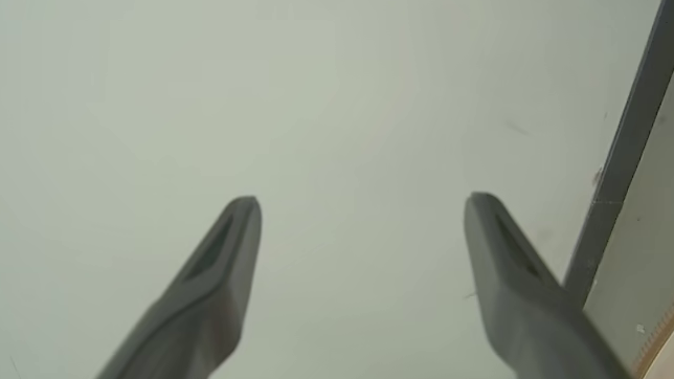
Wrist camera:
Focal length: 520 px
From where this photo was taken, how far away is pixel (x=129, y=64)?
512 mm.
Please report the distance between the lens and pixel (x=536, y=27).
548 mm.
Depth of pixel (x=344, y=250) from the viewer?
671 mm.
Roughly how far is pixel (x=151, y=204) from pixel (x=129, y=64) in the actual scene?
167 mm.
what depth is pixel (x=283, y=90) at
547 mm.
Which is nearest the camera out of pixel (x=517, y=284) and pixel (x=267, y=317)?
Pixel (x=517, y=284).
